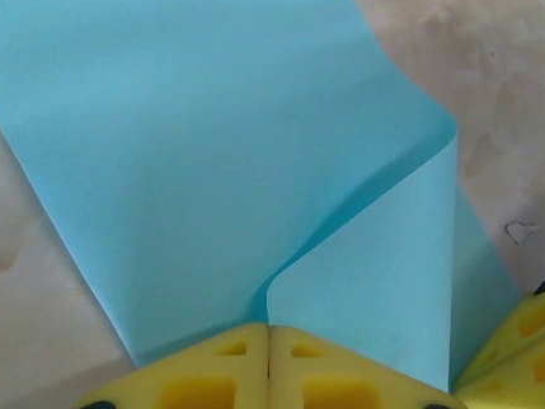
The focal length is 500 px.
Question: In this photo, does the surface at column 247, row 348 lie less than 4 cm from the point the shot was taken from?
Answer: Nope

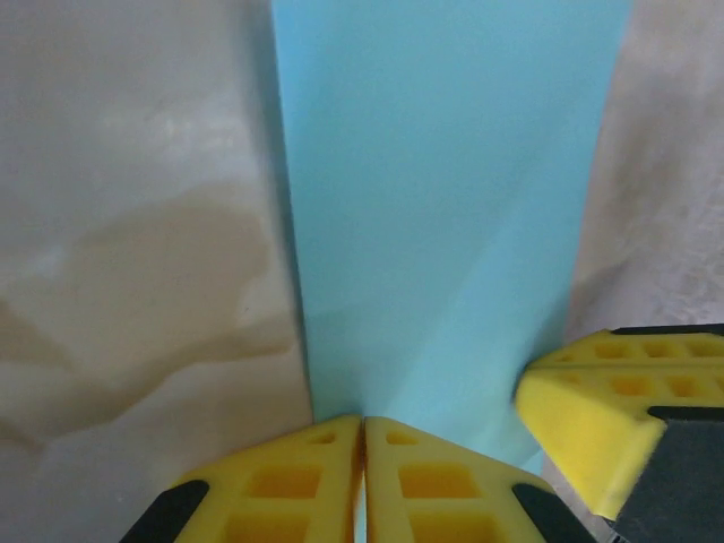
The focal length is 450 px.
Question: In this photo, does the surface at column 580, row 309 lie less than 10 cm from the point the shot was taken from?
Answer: Nope

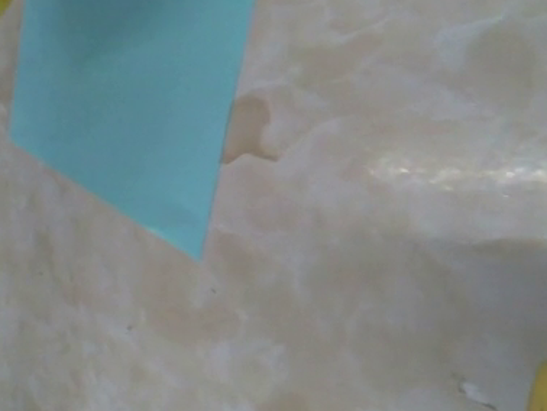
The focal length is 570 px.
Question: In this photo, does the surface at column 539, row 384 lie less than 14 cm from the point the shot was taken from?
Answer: Yep

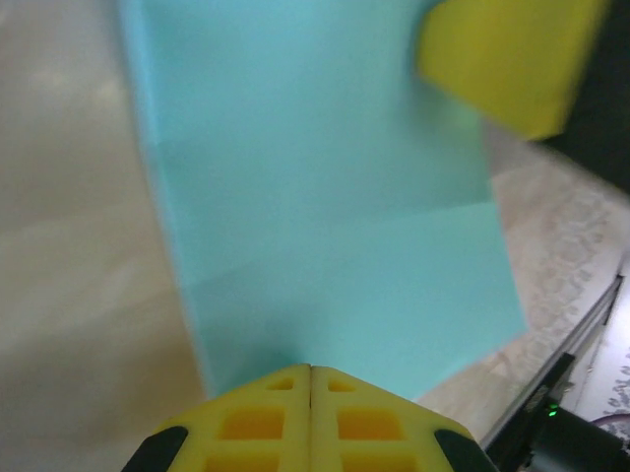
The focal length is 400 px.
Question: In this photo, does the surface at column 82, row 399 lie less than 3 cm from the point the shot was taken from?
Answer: Nope

